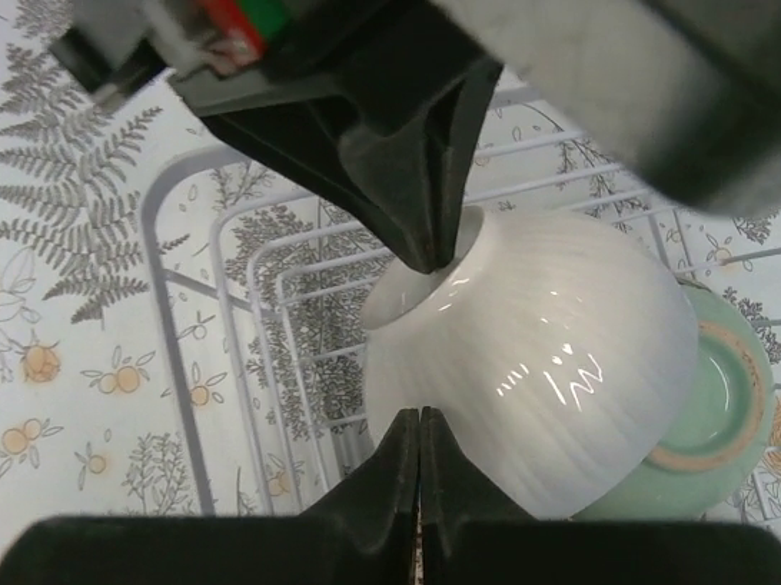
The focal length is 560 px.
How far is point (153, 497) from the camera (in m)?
0.268
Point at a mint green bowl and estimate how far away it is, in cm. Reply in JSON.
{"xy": [711, 429], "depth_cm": 19.0}
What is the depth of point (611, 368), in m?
0.148
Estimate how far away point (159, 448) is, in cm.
27.1
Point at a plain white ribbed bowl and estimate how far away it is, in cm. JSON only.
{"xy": [539, 365], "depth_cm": 14.7}
